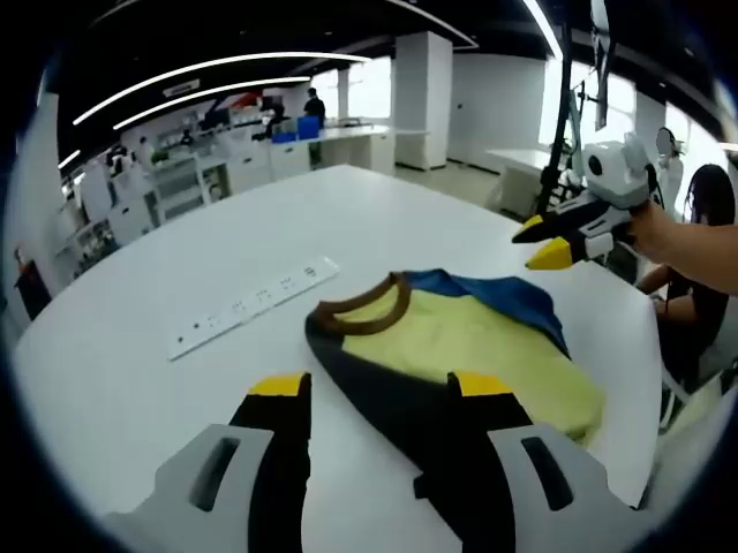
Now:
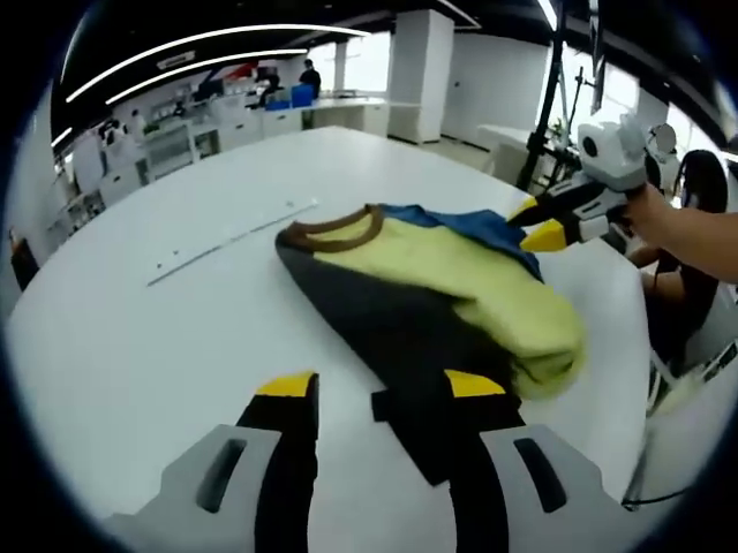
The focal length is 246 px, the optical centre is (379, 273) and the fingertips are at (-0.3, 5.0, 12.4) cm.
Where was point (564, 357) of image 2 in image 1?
[581, 430]
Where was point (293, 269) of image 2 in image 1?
[329, 366]
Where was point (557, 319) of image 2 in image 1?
[579, 398]
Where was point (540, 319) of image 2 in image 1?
[563, 399]
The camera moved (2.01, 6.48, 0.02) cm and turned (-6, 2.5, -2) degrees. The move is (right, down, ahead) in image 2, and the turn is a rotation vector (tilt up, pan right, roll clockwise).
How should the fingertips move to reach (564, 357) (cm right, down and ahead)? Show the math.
In image 1: (581, 430)
Lens distortion: too large to triangulate
Depth ≈ 14.5 cm
Right of the camera ≈ 14.7 cm
Down from the camera ≈ 6.7 cm
From the fingertips = (right, down, depth) − fingertips = (14.7, 6.7, 14.5) − (-0.3, 5.0, 12.4) = (15.0, 1.7, 2.1) cm
Is that point where the fingertips would close? no
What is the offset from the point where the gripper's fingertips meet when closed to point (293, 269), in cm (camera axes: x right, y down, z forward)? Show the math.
In image 1: (329, 366)
Lens distortion: too large to triangulate
Depth ≈ 21.5 cm
Right of the camera ≈ -7.8 cm
Down from the camera ≈ -0.4 cm
From the fingertips = (right, down, depth) − fingertips = (-7.8, -0.4, 21.5) − (-0.3, 5.0, 12.4) = (-7.5, -5.4, 9.1) cm
Is that point where the fingertips would close? no
